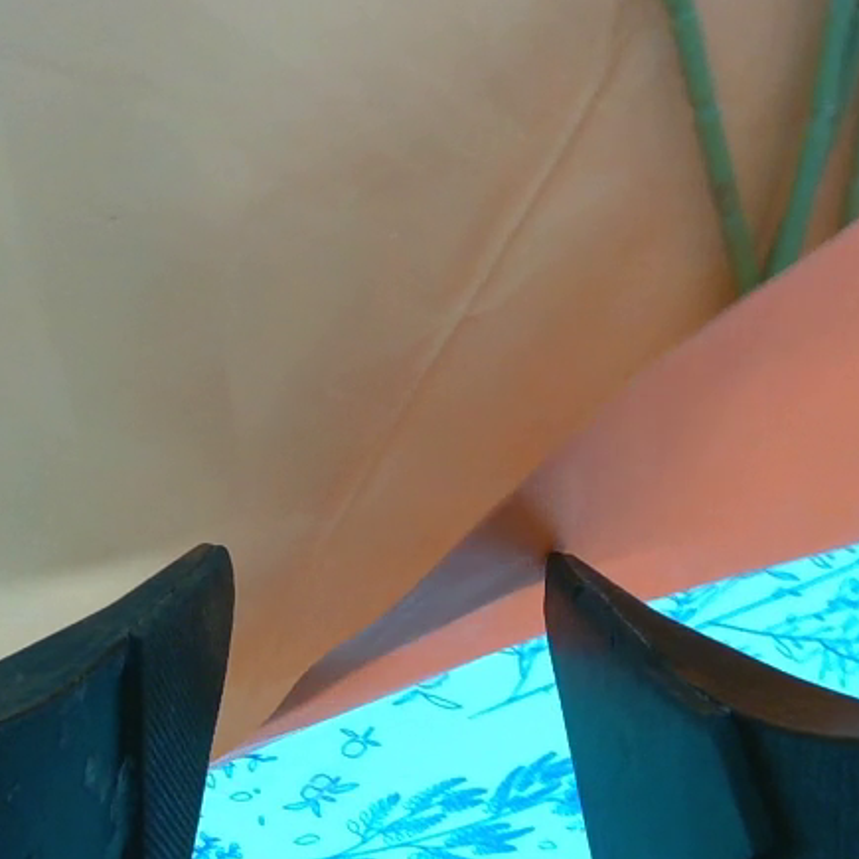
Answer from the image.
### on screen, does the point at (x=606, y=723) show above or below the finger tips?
below

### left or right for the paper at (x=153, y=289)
left

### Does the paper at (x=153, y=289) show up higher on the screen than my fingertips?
yes

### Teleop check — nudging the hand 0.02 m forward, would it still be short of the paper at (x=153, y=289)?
yes

